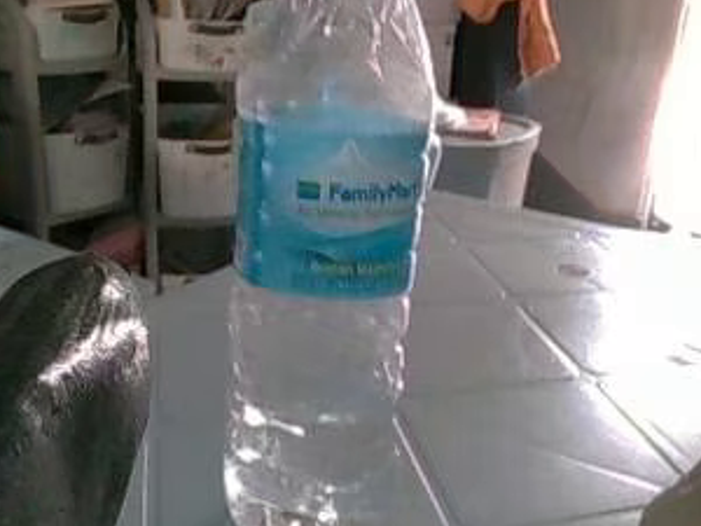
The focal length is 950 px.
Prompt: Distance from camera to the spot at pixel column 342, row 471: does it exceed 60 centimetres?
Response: no

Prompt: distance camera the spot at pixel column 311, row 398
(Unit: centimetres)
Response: 29.4 centimetres

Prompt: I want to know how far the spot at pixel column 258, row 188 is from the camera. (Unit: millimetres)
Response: 280 millimetres

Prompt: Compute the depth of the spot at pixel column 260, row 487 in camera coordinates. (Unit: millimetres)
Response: 306 millimetres

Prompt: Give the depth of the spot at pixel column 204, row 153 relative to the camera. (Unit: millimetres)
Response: 1694 millimetres

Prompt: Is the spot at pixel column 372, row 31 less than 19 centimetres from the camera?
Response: no

